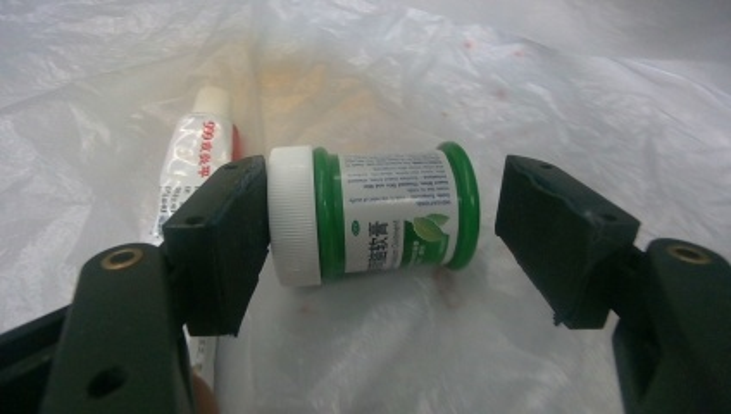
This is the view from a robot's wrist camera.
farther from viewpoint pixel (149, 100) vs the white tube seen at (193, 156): Pixel (149, 100).
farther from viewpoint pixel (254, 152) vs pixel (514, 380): Pixel (254, 152).
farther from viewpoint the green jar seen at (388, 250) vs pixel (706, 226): Pixel (706, 226).
